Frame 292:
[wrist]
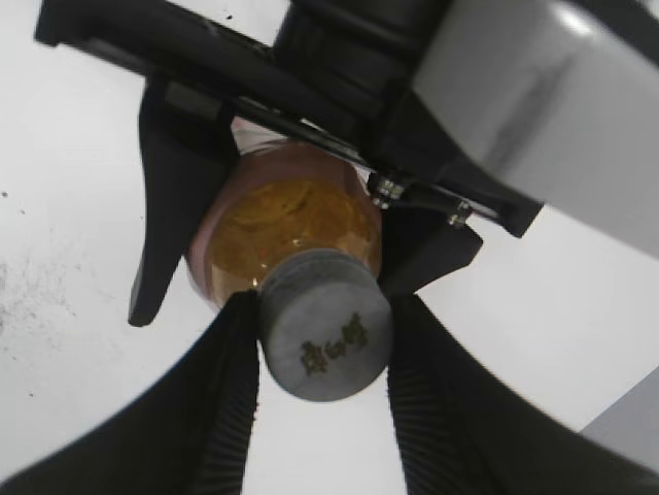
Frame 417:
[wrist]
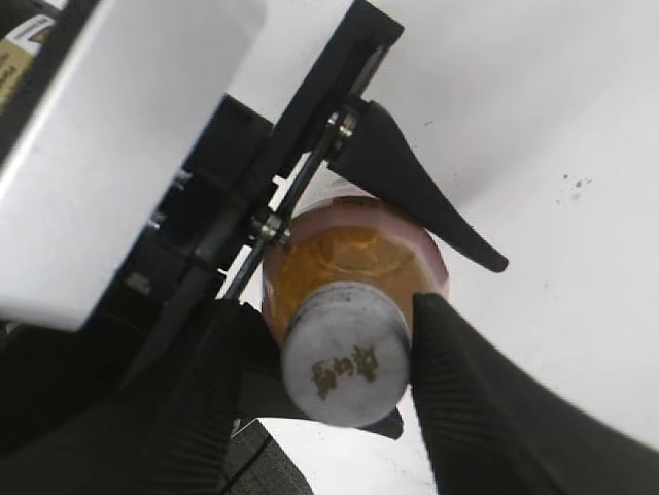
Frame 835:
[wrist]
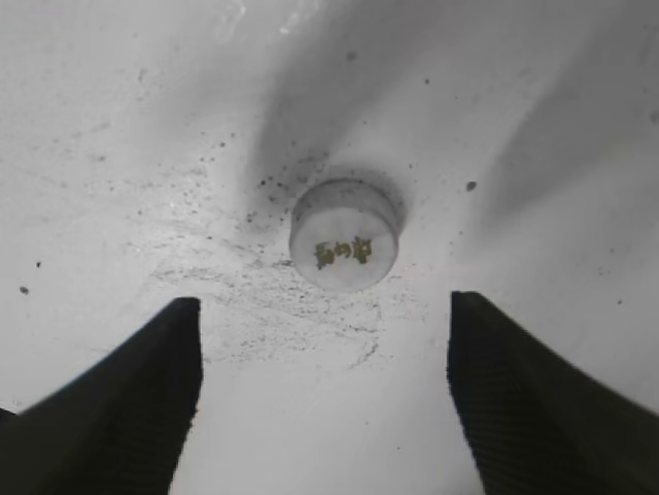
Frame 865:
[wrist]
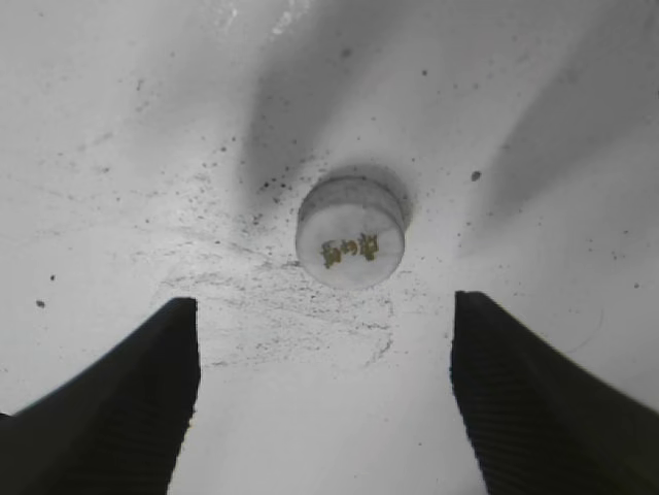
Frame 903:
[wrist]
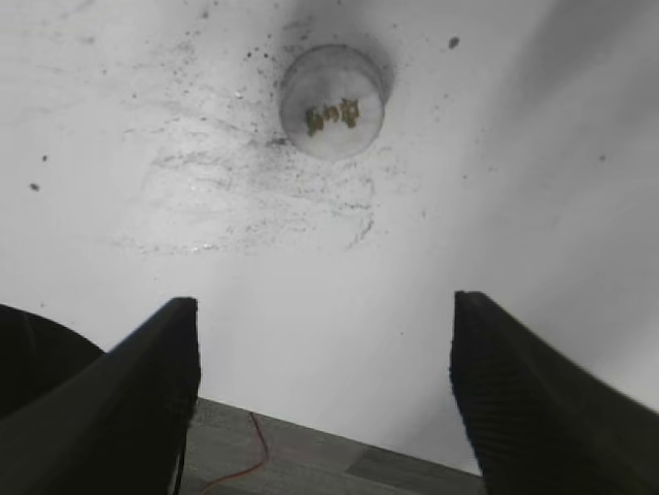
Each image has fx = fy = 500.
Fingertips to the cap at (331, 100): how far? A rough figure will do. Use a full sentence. The Euclidean distance from the gripper fingertips to the cap at (331, 100) is 0.06 m.
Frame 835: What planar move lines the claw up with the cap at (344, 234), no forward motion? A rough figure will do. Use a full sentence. You point straight at the cap at (344, 234) after moving 0.00 m to the right and 0.02 m up.
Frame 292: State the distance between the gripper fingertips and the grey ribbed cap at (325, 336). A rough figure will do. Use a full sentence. The distance separating the grey ribbed cap at (325, 336) from the fingertips is 0.02 m.
